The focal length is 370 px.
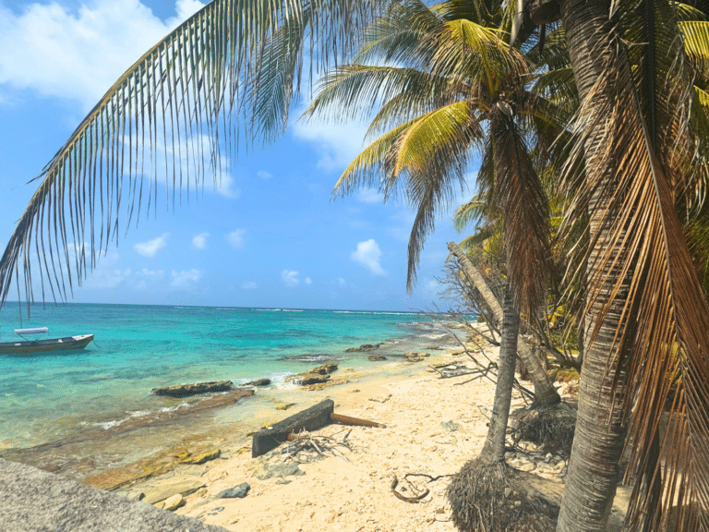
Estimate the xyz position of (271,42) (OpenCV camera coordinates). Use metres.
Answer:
(-0.54, -1.43, 2.37)

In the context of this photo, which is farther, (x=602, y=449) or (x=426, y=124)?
(x=426, y=124)

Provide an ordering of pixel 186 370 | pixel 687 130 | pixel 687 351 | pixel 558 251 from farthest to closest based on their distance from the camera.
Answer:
pixel 186 370 → pixel 558 251 → pixel 687 130 → pixel 687 351

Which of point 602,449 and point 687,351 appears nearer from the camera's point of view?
point 687,351

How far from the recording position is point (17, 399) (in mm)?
13933

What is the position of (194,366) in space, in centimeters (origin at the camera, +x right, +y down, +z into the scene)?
(-925, 576, 2099)

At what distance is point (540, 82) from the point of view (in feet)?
17.0

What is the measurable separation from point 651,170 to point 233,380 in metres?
17.3

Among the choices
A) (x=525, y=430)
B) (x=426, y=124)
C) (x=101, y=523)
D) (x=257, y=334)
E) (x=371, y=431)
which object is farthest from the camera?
(x=257, y=334)

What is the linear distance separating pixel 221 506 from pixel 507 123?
6.86 meters

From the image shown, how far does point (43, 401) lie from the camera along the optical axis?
1359 centimetres

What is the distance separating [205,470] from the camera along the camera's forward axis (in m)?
7.16

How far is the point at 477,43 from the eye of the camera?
426 cm

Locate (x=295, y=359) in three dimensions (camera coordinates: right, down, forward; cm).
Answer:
(-379, 594, 2357)

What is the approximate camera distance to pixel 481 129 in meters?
5.39

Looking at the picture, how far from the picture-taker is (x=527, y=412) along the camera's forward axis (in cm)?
665

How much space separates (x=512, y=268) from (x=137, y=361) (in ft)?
81.0

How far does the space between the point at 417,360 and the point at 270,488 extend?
17.3 metres

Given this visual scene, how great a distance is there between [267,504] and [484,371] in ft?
12.9

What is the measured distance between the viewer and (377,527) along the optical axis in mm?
4874

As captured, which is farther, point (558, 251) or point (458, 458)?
point (458, 458)

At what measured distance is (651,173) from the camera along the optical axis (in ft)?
6.66

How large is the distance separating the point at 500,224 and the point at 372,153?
96.2 inches
